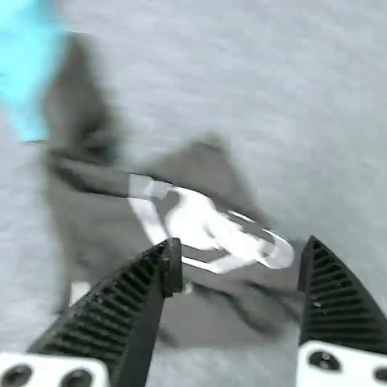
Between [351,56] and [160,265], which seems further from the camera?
[351,56]

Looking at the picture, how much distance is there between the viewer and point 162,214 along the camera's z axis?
12.80 inches

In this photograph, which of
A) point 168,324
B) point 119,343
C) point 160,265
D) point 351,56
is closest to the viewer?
point 119,343

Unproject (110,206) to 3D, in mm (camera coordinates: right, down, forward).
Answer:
(-73, 12, 321)

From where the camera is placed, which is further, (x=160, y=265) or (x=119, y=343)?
(x=160, y=265)

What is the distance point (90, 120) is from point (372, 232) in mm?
286

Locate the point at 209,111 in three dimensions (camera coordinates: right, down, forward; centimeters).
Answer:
(1.5, -7.8, 35.0)

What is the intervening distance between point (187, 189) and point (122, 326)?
0.247m

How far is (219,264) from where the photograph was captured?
31.8cm

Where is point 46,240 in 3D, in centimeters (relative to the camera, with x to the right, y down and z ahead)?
(-12.4, 4.0, 31.1)

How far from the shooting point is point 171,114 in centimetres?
34.5

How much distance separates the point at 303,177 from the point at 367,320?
27.7cm

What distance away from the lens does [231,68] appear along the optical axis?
36.0 cm

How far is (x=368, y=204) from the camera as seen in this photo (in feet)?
1.172

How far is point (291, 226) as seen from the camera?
0.343 meters

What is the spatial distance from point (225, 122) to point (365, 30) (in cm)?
18.9

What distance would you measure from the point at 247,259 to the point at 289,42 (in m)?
0.225

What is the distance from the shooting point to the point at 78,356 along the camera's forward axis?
0.079 metres

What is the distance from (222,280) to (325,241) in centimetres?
10.7

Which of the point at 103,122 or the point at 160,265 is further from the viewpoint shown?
the point at 103,122

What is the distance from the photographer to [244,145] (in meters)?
0.348

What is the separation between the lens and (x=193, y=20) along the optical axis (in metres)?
0.363

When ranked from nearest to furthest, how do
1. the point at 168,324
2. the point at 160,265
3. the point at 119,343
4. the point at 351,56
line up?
the point at 119,343
the point at 160,265
the point at 168,324
the point at 351,56
